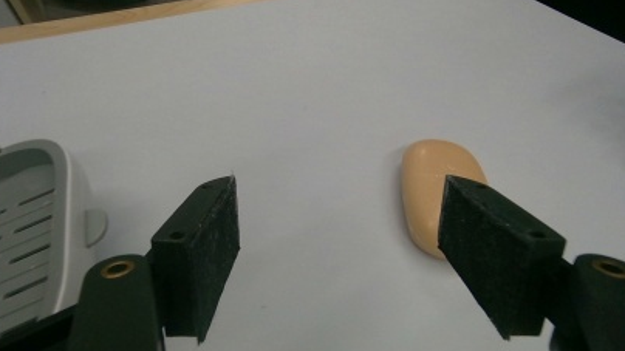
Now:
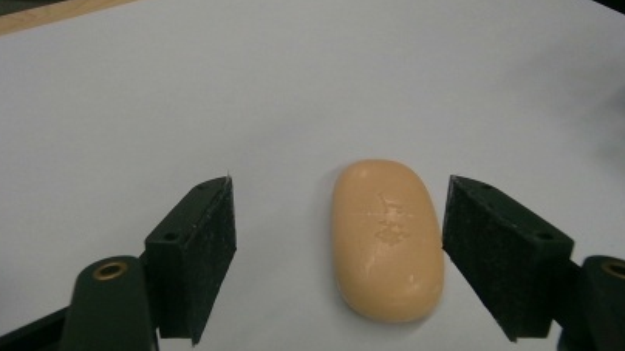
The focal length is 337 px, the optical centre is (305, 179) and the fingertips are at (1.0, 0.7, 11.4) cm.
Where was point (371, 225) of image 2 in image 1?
[433, 194]
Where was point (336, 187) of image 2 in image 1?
[403, 162]
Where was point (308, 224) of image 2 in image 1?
[376, 192]
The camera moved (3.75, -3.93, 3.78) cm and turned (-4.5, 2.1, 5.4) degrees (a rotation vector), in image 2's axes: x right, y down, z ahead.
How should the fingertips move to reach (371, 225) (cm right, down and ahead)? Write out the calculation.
In image 1: (433, 194)
Lens distortion: small
Corrected for the turn = (433, 194) rotated by (4.5, -2.1, -5.4) degrees = (419, 156)
Shift in y = 156 - 225 = -69 px
Pixels from centre = 156 - 179 = -23 px
Depth = (focal length × move down - pixels from centre × move ahead) / shift = (337 × (-3.93) - (-23) × 3.78) / (-69) = (-1324.41 - (-86.94)) / (-69) = -1237.47 / (-69) = 17.9 cm
Right of the camera = (x - centre x) × depth / focal length = (371 - 305) × 17.9 / 337 = 3.5 cm
Down from the camera = (y - centre y) × depth / focal length = (225 - 179) × 17.9 / 337 = 2.4 cm
Offset = (right, down, depth) - fingertips = (3.5, 2.4, 17.9) - (1.0, 0.7, 11.4) = (2.5, 1.7, 6.5) cm
Between the fingers? no
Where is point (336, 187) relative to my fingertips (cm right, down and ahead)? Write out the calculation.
In image 1: (403, 162)
Lens distortion: small
Corrected for the turn = (403, 162) rotated by (4.5, -2.1, -5.4) degrees = (387, 127)
Shift in y = 127 - 187 = -60 px
Pixels from centre = 127 - 179 = -52 px
Depth = (focal length × move down - pixels from centre × move ahead) / shift = (337 × (-3.93) - (-52) × 3.78) / (-60) = (-1324.41 - (-196.56)) / (-60) = -1127.85 / (-60) = 18.8 cm
Right of the camera = (x - centre x) × depth / focal length = (336 - 305) × 18.8 / 337 = 1.7 cm
Down from the camera = (y - centre y) × depth / focal length = (187 - 179) × 18.8 / 337 = 0.4 cm
Offset = (right, down, depth) - fingertips = (1.7, 0.4, 18.8) - (1.0, 0.7, 11.4) = (0.7, -0.3, 7.4) cm
Between the fingers? no
